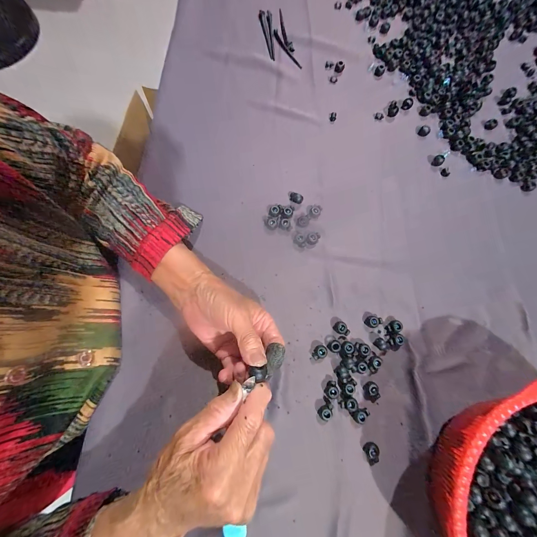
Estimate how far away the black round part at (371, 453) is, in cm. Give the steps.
Opposite edges: (367, 441), (377, 463)
True span ≈ 2.7 cm
Apparent span = sqrt((377 - 367)^2 + (463 - 441)^2) = 24 px
Focal length ≈ 240 px
Distance = focal length * true span / apparent span = 240 * 2.7 / 24 = 27.0 cm
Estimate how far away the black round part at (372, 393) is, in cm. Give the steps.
Opposite edges: (372, 381), (372, 403)
True span ≈ 2.6 cm
Apparent span = 403 - 381 = 22 px
Distance = focal length * true span / apparent span = 240 * 2.6 / 22 = 28.4 cm
